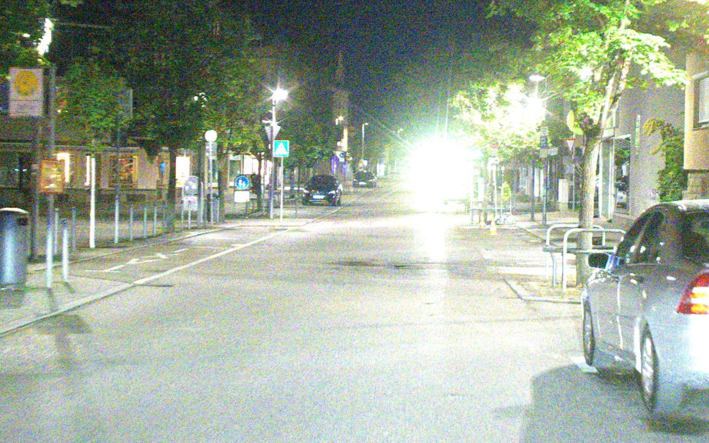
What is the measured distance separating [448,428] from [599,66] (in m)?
14.5

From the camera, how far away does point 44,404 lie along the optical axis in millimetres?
10830

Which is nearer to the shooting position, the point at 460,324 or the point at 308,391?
the point at 308,391

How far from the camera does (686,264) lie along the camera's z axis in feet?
33.9

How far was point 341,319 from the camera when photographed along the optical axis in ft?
57.6

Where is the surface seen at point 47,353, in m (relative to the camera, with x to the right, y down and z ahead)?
(-2.73, 1.17, 14.24)

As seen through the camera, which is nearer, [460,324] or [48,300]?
[460,324]

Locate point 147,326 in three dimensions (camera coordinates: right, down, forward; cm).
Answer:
(-217, 109, 1675)

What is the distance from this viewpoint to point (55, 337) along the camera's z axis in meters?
15.5

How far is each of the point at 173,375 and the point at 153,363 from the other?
26.6 inches

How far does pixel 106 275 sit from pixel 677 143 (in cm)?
2640

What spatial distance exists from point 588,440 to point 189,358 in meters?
5.08

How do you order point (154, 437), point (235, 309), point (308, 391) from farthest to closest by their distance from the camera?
1. point (235, 309)
2. point (308, 391)
3. point (154, 437)

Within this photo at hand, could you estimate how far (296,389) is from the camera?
11706 millimetres

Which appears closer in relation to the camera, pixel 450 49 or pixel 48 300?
pixel 48 300

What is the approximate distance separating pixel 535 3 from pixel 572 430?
544 inches

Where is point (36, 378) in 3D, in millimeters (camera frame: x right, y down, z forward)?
(-2446, 1198, 12329)

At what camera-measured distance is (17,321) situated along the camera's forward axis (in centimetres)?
1677

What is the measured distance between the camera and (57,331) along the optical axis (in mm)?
16062

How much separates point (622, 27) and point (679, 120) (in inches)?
830

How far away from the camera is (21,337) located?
50.6ft

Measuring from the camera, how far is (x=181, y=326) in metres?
16.6

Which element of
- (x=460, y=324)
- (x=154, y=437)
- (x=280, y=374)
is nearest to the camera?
(x=154, y=437)
